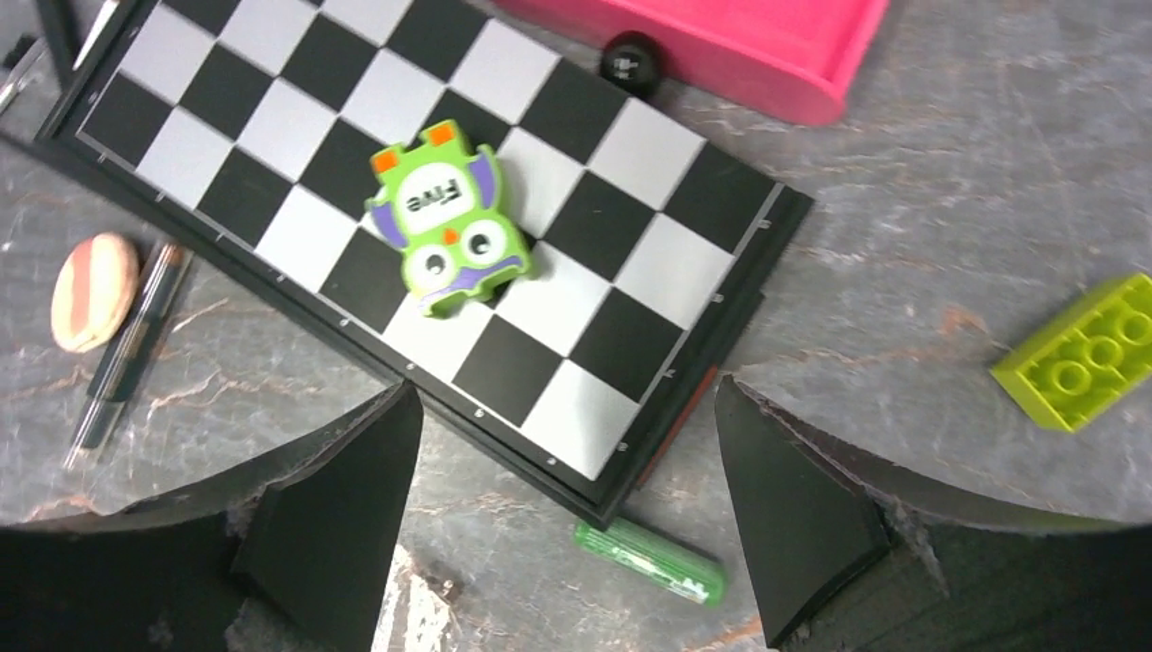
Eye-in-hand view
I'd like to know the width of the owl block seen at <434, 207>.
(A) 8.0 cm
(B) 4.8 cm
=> (B)
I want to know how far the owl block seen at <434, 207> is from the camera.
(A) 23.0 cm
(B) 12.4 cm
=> (A)
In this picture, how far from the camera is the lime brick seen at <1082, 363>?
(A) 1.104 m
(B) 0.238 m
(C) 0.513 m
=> (B)
